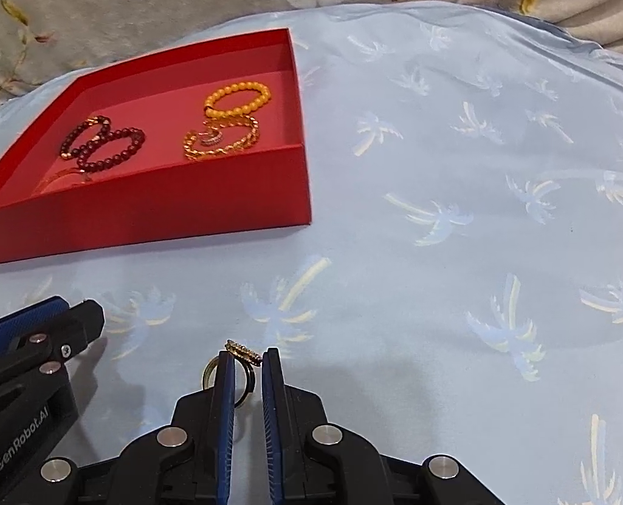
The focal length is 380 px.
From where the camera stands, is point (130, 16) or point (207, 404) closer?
point (207, 404)

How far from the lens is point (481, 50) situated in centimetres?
34.4

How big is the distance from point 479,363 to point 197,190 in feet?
0.498

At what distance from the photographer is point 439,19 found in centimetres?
37.7

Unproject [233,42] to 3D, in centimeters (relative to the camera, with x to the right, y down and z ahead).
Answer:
(-6.9, -21.0, 32.8)

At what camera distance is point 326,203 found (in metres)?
0.214

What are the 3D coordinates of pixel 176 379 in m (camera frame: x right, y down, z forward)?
(-0.057, 0.055, 0.148)

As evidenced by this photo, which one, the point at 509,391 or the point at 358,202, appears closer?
the point at 509,391

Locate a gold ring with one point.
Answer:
[241,373]

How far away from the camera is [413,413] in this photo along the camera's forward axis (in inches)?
5.23

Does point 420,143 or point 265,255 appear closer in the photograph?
point 265,255

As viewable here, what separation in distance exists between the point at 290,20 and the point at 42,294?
398 millimetres

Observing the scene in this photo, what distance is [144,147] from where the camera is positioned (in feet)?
0.922

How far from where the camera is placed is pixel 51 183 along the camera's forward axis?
0.265 meters

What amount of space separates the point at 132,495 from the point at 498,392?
137 millimetres

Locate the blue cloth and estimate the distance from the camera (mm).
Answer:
(490, 240), 189 mm

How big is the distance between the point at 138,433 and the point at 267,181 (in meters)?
0.128

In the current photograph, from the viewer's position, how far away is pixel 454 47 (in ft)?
1.146

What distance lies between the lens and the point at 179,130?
0.293 meters
